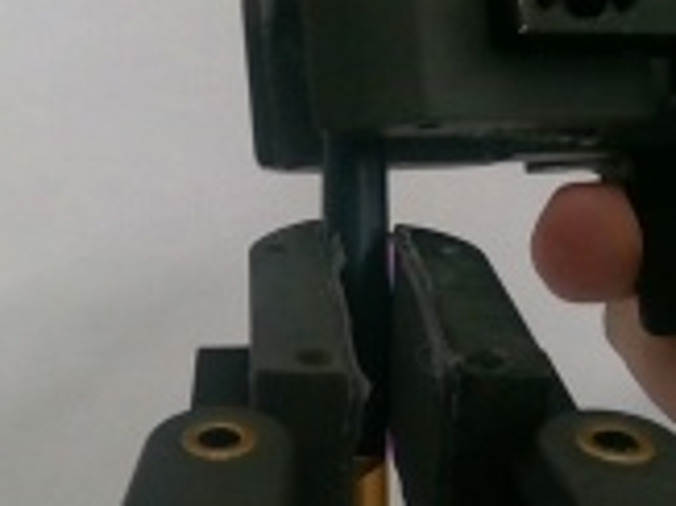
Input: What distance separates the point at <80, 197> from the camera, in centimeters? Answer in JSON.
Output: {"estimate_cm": 31.2}
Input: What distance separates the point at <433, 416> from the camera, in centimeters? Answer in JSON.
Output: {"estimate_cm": 8.2}
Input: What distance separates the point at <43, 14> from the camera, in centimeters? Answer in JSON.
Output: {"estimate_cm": 41.9}
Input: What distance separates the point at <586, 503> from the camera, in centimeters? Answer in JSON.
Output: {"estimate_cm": 6.6}
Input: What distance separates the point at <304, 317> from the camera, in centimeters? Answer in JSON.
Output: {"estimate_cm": 8.5}
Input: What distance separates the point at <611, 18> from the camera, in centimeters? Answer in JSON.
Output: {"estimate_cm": 9.9}
